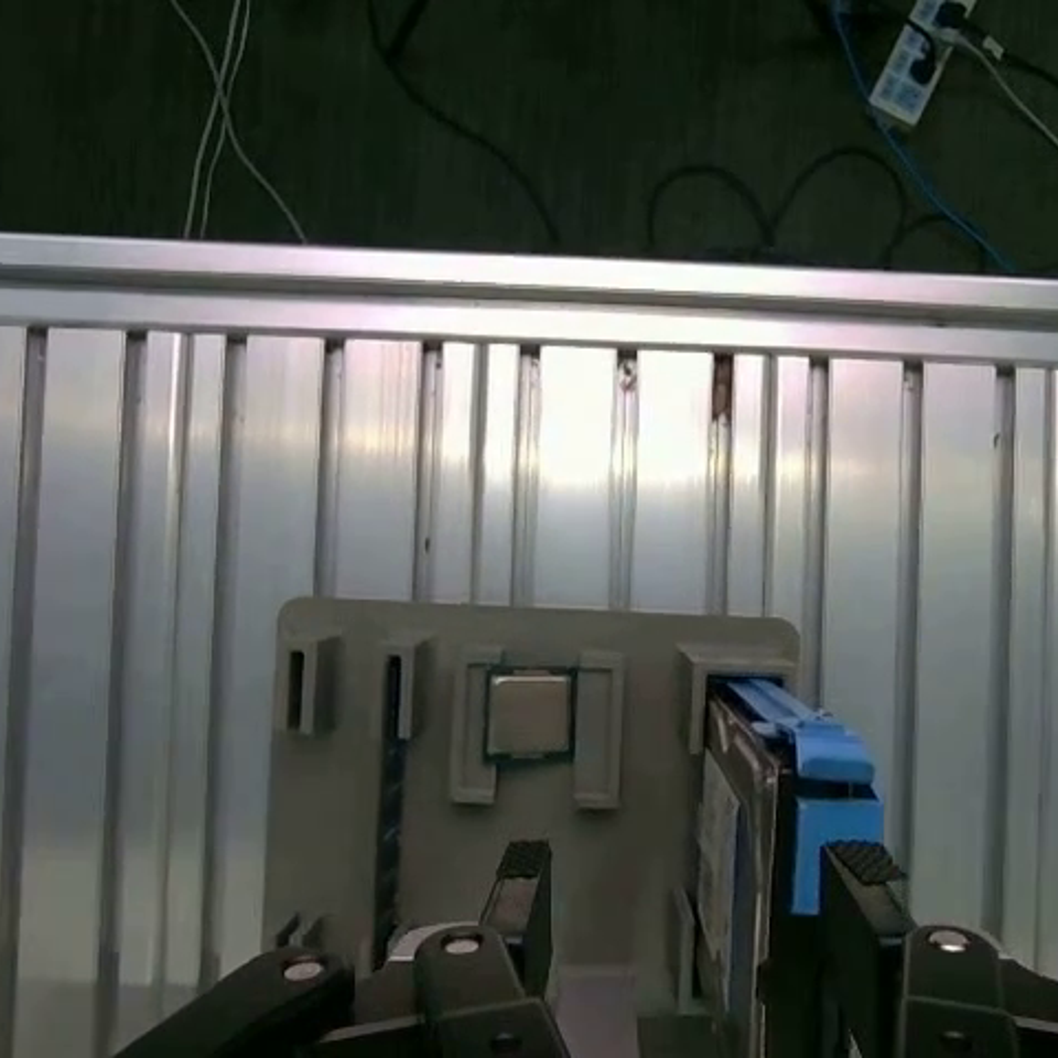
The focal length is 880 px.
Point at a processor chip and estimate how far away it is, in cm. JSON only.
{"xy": [523, 715], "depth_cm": 33.7}
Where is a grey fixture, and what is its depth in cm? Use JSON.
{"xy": [340, 838], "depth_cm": 34.1}
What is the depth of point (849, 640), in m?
0.362
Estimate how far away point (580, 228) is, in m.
1.194
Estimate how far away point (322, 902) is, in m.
0.340
